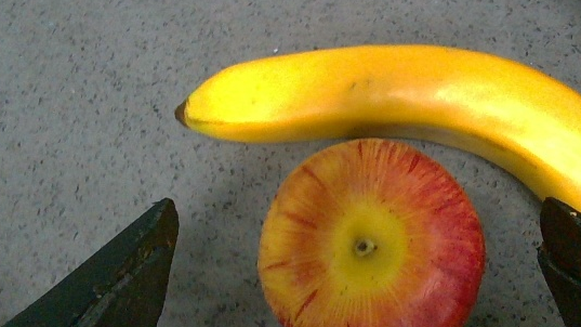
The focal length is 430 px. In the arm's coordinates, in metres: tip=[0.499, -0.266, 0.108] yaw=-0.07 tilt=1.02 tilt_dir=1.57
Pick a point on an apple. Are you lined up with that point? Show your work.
Apple: at (372, 254)
Going straight down, the gripper lands at: (350, 221)
Offset right in the picture: about 0.005 m
Offset up in the picture: about -0.009 m
Picture right, in the arm's axes = (cos(yaw), sin(yaw)) = (cos(-0.07), sin(-0.07)) = (0.998, -0.070)
Picture up, in the arm's axes = (-sin(yaw), cos(yaw)) = (0.070, 0.998)
Move = offset right * picture right + offset up * picture up = 0.005 * (0.998, -0.070) + (-0.009) * (0.070, 0.998) = (0.004, -0.009) m
New position = tip + move = (0.499, -0.266) + (0.004, -0.009) = (0.503, -0.275) m
Distance to move = sqrt(0.004^2 + (-0.009)^2) = 0.010 m
Lined up (within 0.02 m)? 0.010 < 0.02, so yes
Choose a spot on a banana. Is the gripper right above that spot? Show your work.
Banana: at (421, 103)
Going straight down, the gripper lands at: (350, 221)
Offset right in the picture: about 0.027 m
Offset up in the picture: about 0.050 m
Picture right, in the arm's axes = (cos(yaw), sin(yaw)) = (cos(-0.07), sin(-0.07)) = (0.998, -0.070)
Picture up, in the arm's axes = (-sin(yaw), cos(yaw)) = (0.070, 0.998)
Move = offset right * picture right + offset up * picture up = 0.027 * (0.998, -0.070) + 0.050 * (0.070, 0.998) = (0.030, 0.048) m
New position = tip + move = (0.499, -0.266) + (0.030, 0.048) = (0.529, -0.218) m
Distance to move = sqrt(0.030^2 + 0.048^2) = 0.057 m
Lined up (within 0.02 m)? 0.057 >= 0.02, so no
